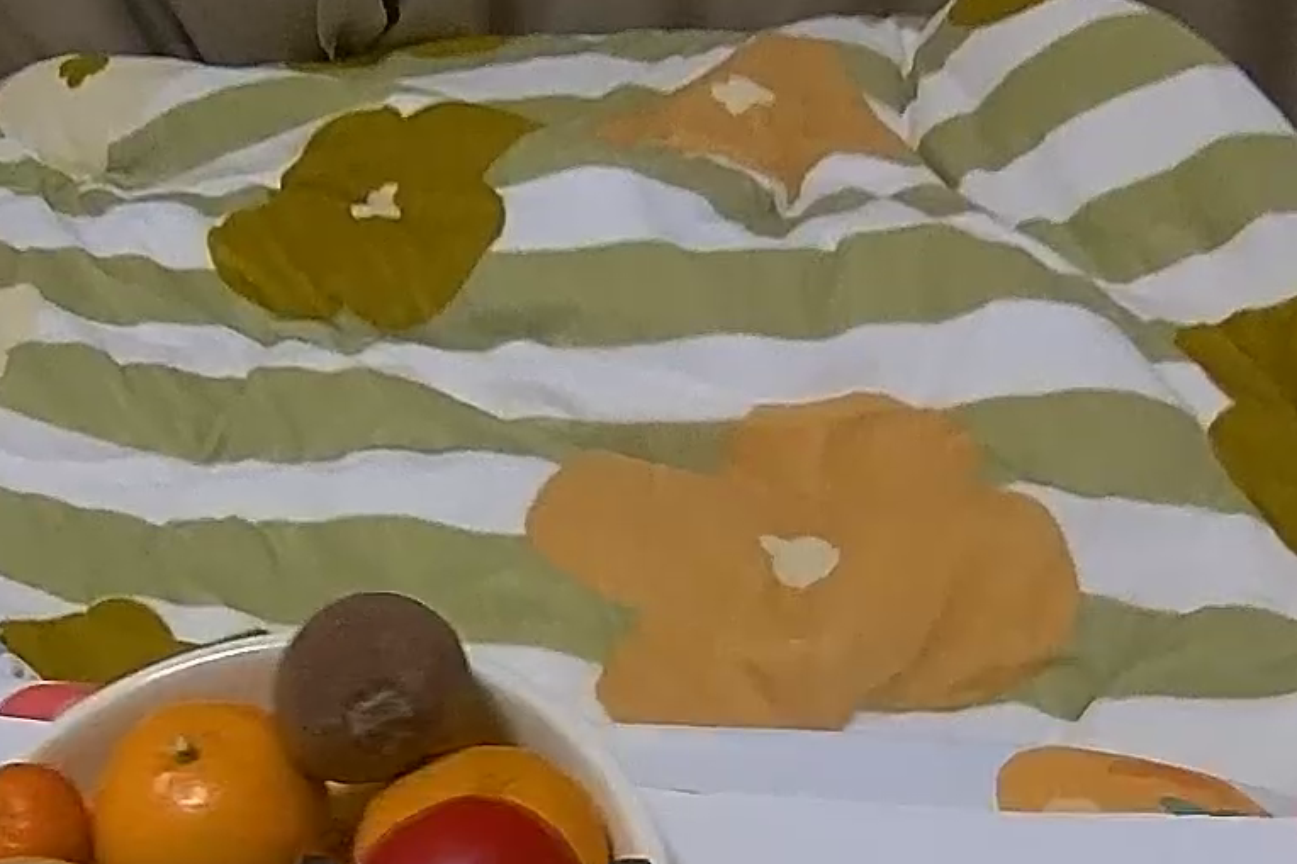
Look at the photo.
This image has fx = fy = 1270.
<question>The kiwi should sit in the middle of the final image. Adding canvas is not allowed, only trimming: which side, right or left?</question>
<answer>right</answer>
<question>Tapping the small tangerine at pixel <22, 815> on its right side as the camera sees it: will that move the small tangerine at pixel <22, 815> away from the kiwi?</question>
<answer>yes</answer>
